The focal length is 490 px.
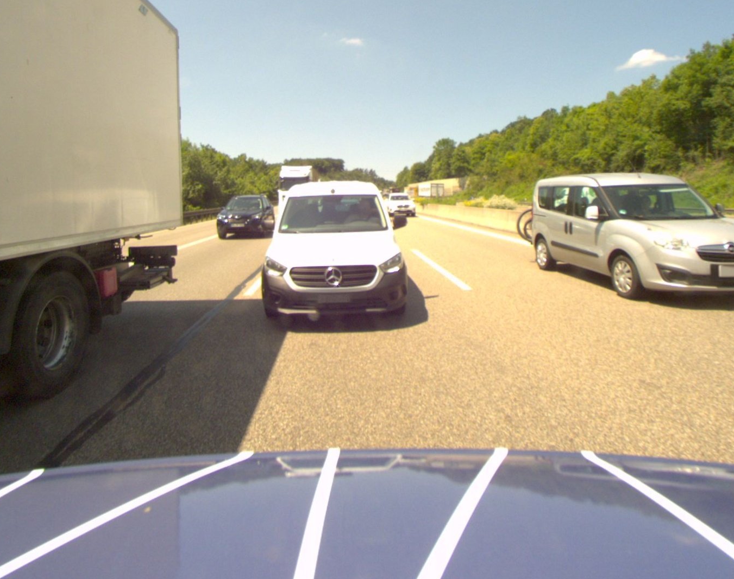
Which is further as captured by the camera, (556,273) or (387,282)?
(556,273)

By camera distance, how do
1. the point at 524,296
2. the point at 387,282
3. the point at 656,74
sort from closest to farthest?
the point at 387,282
the point at 524,296
the point at 656,74

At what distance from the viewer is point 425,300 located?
26.0ft

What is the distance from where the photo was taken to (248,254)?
14.5 metres

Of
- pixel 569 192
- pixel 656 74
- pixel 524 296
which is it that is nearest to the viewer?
pixel 524 296

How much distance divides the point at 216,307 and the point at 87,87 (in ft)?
13.9

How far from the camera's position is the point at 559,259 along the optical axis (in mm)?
9196

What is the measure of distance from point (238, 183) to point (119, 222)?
71917 millimetres

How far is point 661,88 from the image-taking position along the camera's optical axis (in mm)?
57119

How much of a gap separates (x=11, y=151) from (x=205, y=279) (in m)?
7.23

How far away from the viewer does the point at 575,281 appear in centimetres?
937

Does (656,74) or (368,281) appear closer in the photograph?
(368,281)

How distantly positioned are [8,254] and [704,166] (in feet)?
201

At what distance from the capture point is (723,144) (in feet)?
154

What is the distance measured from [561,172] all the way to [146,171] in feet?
266

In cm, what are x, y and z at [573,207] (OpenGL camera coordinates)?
(397, 165, -974)

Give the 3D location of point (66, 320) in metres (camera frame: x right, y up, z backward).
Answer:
(-2.46, -0.24, -3.96)

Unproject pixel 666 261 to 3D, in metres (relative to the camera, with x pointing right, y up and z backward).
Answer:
(3.97, 0.43, -6.94)

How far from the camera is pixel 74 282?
416 cm

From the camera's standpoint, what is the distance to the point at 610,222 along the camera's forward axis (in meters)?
9.35

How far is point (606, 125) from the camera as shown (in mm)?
62733

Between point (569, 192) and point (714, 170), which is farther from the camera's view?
point (714, 170)

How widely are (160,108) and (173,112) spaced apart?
446 millimetres
